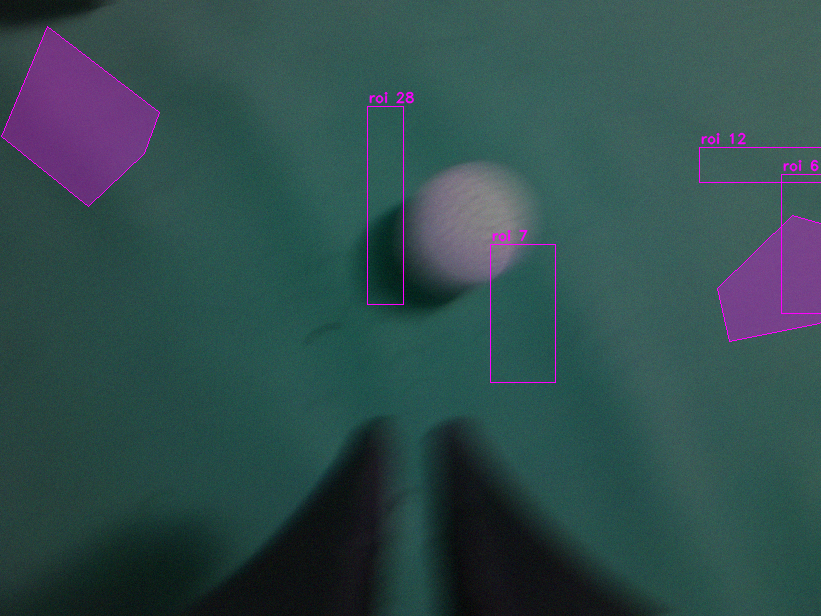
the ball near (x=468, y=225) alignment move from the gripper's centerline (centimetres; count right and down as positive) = [+2.2, -0.7]
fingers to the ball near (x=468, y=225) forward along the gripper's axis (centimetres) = 9.1
